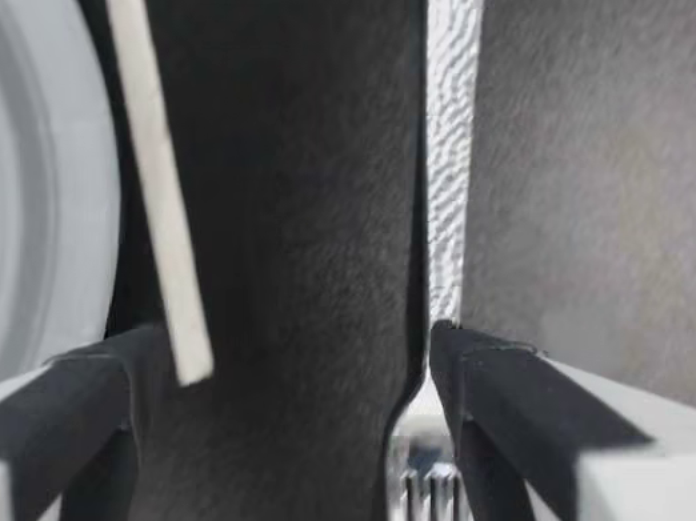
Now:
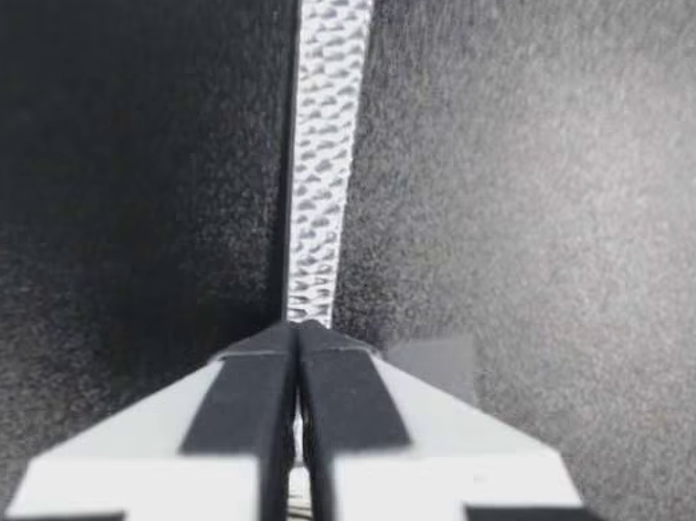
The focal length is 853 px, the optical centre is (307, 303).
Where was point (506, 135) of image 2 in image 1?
[624, 153]
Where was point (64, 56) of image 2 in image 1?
[309, 114]
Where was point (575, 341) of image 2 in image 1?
[682, 305]
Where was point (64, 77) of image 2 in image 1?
[309, 129]
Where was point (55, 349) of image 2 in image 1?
[301, 323]
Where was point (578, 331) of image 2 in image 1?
[683, 297]
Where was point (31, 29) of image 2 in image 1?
[286, 96]
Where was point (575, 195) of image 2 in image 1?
[677, 195]
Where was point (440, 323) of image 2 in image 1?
[580, 294]
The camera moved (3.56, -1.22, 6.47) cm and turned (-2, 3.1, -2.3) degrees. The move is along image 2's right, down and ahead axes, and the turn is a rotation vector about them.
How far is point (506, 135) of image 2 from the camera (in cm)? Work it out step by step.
In image 1: (624, 153)
Lens distortion: small
With the camera's turn undone = (624, 153) rotated by (2, -3.1, 2.3) degrees = (581, 137)
Parallax in x = 581 - 506 = 75 px
Pixels from centre = 581 - 307 = 274 px
Depth = (focal length · move right - pixels from centre · move ahead) / parallax = (853 · 3.56 - 274 · 6.47) / 75 = (3036.68 - 1772.78) / 75 = 1263.9 / 75 = 16.9 cm
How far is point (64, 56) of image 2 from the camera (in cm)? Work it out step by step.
In image 1: (309, 114)
Lens distortion: small
With the camera's turn undone = (309, 114) rotated by (2, -3.1, 2.3) degrees = (271, 82)
Parallax in x = 271 - 64 = 207 px
Pixels from centre = 271 - 307 = -36 px
Depth = (focal length · move right - pixels from centre · move ahead) / parallax = (853 · 3.56 - (-36) · 6.47) / 207 = (3036.68 - (-232.92)) / 207 = 3269.6 / 207 = 15.8 cm
